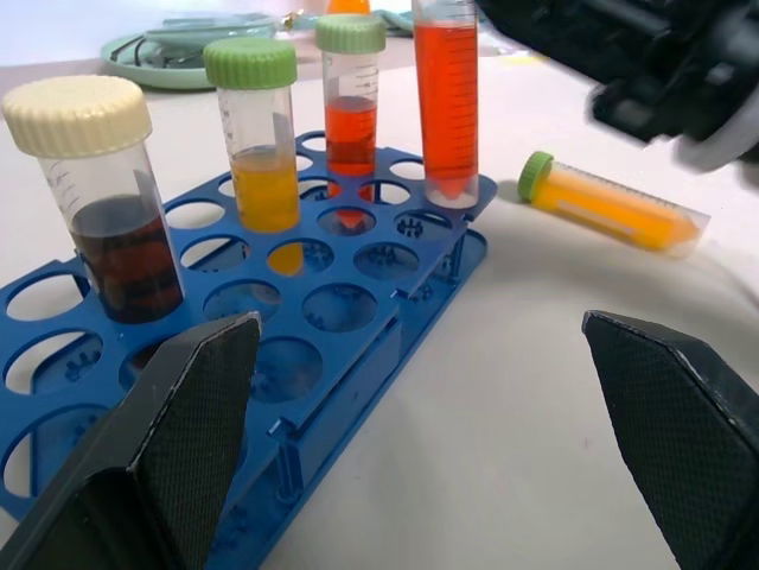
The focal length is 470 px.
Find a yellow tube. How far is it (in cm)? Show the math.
Pixel: (610, 202)
Endpoints: (521, 172), (696, 242)
Apparent size = √((696 − 521)² + (242 − 172)²) = 188 px
Actual size ≈ 11.6 cm
Distance from the camera = focal length × actual size / apparent size = 470 × 11.6 / 188 = 29.0 cm
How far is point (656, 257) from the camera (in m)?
0.29
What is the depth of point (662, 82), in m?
0.16
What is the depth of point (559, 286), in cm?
26.3
